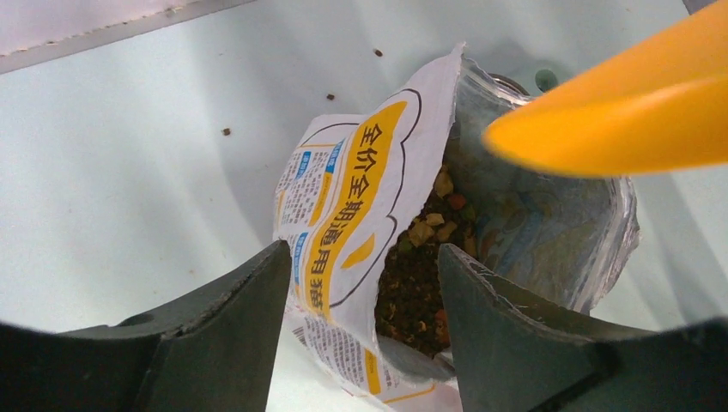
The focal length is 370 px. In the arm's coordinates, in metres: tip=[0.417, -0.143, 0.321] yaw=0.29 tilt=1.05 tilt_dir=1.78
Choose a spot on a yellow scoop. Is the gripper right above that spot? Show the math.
Yellow scoop: pixel (630, 120)
Going straight down, the gripper lands at: (352, 253)
Offset right in the picture ≈ 0.058 m
Offset up in the picture ≈ 0.030 m
Picture right, in the arm's axes = (cos(yaw), sin(yaw)) = (cos(0.29), sin(0.29)) = (0.958, 0.286)
Picture up, in the arm's axes = (-sin(yaw), cos(yaw)) = (-0.286, 0.958)
Move = offset right × picture right + offset up × picture up = 0.058 × (0.958, 0.286) + 0.030 × (-0.286, 0.958) = (0.047, 0.045) m
Target = tip + move = (0.417, -0.143) + (0.047, 0.045) = (0.464, -0.098) m
Length of the move = √(0.047² + 0.045²) = 0.065 m
Lined up (within 0.02 m)? 0.065 ≥ 0.02, so no
